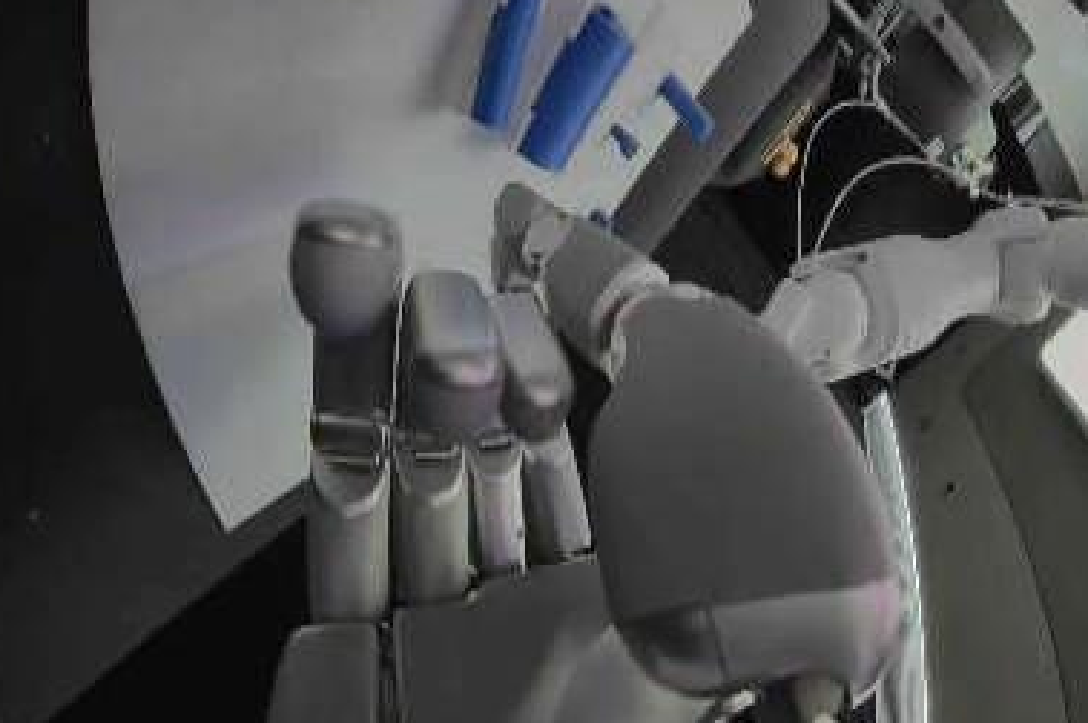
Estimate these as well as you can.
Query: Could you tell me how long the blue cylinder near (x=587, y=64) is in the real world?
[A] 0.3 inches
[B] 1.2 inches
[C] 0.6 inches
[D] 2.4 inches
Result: D
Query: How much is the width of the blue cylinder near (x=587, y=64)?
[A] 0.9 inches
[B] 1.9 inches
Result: A
